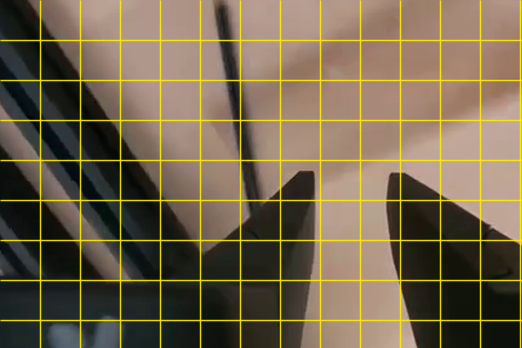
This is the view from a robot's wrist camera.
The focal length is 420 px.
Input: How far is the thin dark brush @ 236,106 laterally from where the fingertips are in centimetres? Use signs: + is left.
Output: +4.0
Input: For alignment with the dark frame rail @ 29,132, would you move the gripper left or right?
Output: left
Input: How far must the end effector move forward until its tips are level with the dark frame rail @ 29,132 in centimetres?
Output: 4.3
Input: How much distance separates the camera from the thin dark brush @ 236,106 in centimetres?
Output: 15.1
